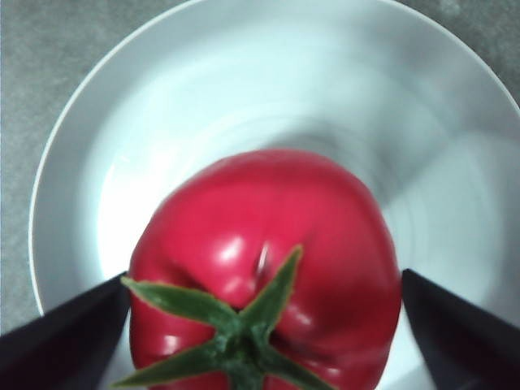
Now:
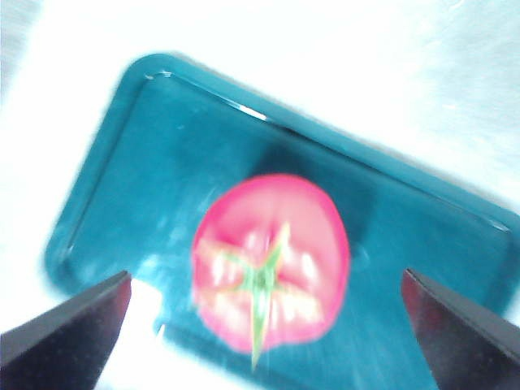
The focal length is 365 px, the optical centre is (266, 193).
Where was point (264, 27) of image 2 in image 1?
out of view
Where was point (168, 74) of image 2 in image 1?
out of view
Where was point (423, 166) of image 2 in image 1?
out of view
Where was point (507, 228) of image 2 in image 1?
out of view
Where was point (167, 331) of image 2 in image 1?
out of view
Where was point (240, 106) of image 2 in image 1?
out of view
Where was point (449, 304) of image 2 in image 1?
on the gripper
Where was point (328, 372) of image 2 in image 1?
out of view
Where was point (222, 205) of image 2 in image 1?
moved
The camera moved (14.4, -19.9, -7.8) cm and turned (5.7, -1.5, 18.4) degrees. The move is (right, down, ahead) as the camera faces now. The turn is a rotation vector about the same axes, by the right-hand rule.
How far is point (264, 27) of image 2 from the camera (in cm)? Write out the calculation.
In image 1: out of view, so can't triangulate
Depth ≈ 21.5 cm
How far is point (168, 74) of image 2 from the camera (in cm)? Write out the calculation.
In image 1: out of view, so can't triangulate
Depth ≈ 21.4 cm
